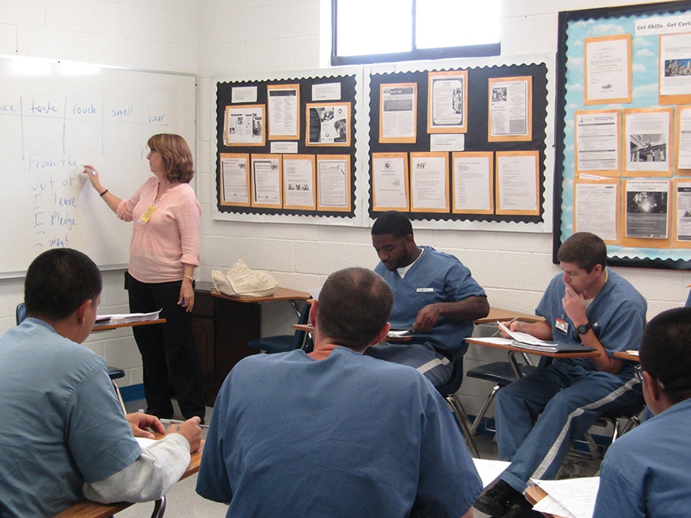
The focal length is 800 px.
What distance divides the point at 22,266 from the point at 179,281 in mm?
882

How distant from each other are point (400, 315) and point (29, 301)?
2122 millimetres

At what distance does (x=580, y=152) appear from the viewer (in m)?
4.08

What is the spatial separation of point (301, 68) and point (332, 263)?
124cm

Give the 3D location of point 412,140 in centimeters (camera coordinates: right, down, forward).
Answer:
(39, -68, 459)

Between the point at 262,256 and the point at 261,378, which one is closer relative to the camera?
the point at 261,378

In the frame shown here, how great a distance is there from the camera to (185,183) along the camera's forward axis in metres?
4.55

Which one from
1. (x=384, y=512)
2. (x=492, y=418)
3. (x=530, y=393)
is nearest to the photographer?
(x=384, y=512)

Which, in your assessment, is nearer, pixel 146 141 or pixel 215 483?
pixel 215 483

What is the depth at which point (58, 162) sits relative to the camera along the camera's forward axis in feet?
15.0

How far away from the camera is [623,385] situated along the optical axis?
3242mm

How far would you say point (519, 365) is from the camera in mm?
4031

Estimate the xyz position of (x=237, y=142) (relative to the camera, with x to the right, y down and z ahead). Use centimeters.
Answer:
(-71, -77, 526)

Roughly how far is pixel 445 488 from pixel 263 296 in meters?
3.28

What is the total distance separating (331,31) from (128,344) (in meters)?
2.38

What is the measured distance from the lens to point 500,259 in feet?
14.4

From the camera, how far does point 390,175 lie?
184 inches

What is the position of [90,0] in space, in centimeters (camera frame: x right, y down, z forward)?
(-153, -155, 478)

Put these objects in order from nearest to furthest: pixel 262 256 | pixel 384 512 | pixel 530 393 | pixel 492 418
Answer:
pixel 384 512
pixel 530 393
pixel 492 418
pixel 262 256

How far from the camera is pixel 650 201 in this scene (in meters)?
3.92

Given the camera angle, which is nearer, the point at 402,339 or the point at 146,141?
the point at 402,339

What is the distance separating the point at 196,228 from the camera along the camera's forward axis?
446cm

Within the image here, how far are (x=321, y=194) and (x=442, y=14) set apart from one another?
129cm
